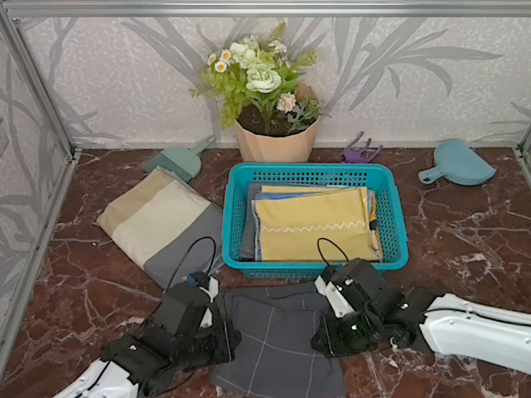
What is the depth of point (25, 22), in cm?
100.4
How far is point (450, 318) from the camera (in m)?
0.59
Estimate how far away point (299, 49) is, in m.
1.07
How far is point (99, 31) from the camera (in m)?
1.02
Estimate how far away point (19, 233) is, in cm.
106.0
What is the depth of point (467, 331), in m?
0.56
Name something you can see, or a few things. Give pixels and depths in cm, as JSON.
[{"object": "blue dustpan", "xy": [455, 160], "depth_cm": 120.2}, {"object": "artificial flowering plant", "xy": [254, 81], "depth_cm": 91.4}]
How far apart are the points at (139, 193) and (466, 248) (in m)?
0.74
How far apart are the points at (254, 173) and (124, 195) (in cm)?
29.8
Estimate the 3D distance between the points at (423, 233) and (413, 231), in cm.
2.6
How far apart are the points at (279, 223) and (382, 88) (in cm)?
42.1
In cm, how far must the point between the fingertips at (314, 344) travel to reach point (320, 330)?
5.1
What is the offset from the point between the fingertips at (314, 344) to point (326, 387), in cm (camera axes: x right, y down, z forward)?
1.7, 5.6, -5.0
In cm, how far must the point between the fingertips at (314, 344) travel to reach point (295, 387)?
8.0
